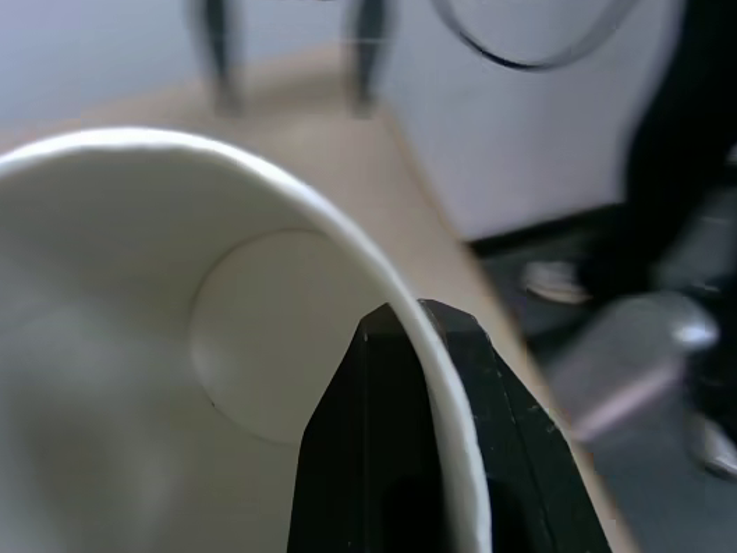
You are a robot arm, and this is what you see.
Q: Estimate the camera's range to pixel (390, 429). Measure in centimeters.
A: Roughly 6.2 cm.
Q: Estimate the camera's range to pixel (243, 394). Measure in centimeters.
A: Roughly 12.4 cm.
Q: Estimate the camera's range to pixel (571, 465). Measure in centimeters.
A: Roughly 6.2 cm.
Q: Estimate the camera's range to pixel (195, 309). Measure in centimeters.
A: Roughly 12.2 cm.
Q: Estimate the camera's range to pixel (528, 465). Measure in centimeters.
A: Roughly 6.1 cm.
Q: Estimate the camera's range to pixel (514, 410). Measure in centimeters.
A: Roughly 6.4 cm.
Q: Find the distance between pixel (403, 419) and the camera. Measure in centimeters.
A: Roughly 6.3 cm.
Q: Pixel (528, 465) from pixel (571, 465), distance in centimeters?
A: Roughly 0.5 cm.
